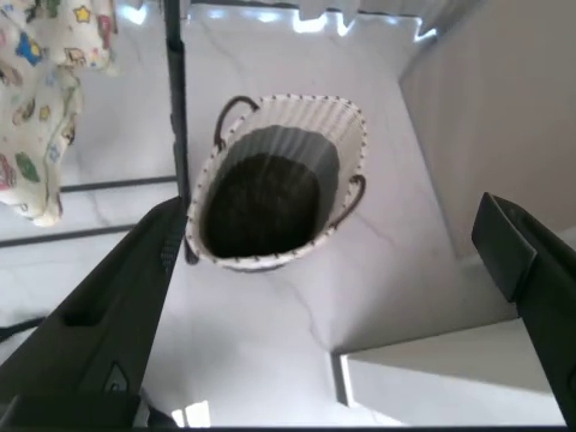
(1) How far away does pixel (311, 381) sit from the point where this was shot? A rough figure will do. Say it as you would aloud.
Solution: One hundred twenty centimetres
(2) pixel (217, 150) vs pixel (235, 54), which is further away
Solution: Pixel (235, 54)
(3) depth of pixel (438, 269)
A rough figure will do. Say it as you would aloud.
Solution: One hundred forty-one centimetres
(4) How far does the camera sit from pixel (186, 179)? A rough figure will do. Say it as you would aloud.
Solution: One hundred six centimetres
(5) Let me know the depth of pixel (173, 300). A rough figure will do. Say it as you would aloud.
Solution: One hundred eighteen centimetres
